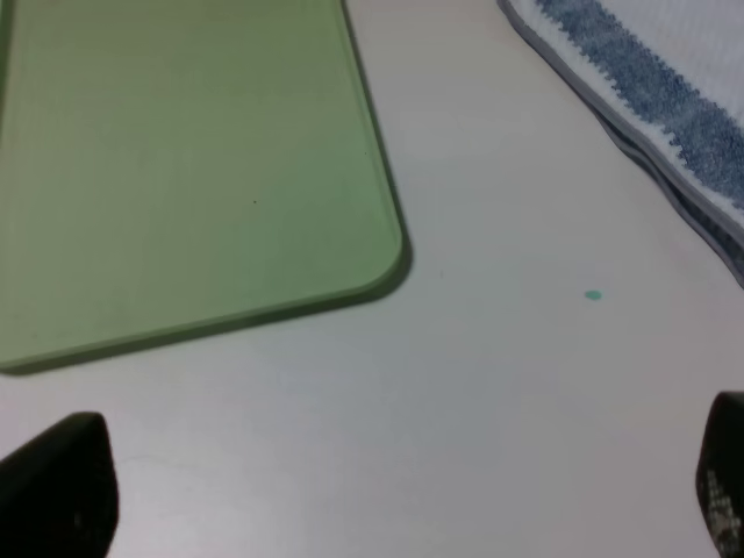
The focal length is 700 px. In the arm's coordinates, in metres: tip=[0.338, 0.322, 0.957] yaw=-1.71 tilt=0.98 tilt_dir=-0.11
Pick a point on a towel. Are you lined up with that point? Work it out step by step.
Towel: pixel (655, 64)
Going straight down, the gripper lands: below the image
Error right in the image ≈ 0.175 m
Error up in the image ≈ 0.342 m
Image right, in the arm's axes = (cos(yaw), sin(yaw)) = (cos(-1.71), sin(-1.71)) = (-0.139, -0.990)
Image up, in the arm's axes = (-sin(yaw), cos(yaw)) = (0.990, -0.139)
Move = error right × image right + error up × image up = 0.175 × (-0.139, -0.990) + 0.342 × (0.990, -0.139) = (0.314, -0.221) m
Goal = tip + move = (0.338, 0.322) + (0.314, -0.221) = (0.652, 0.101) m
Length of the move = √(0.314² + (-0.221)²) = 0.384 m
Lined up (within 0.02 m)? 0.384 ≥ 0.02, so no
